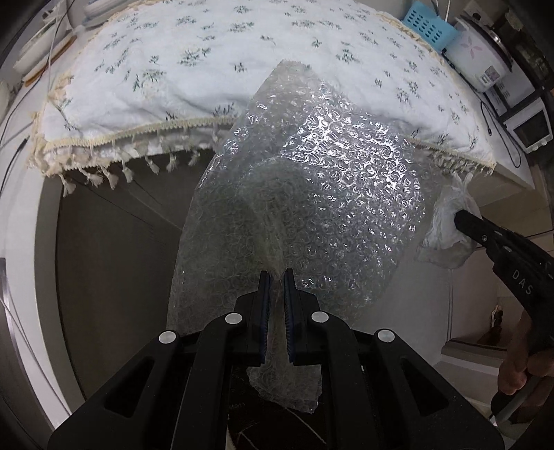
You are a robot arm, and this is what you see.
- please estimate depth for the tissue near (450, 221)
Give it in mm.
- 134mm
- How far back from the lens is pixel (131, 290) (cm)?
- 38.1cm
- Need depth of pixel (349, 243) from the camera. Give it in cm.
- 13.9cm
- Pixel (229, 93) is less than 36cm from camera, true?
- yes
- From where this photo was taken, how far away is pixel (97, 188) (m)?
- 0.268m
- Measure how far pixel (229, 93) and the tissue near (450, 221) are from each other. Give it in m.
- 0.229m
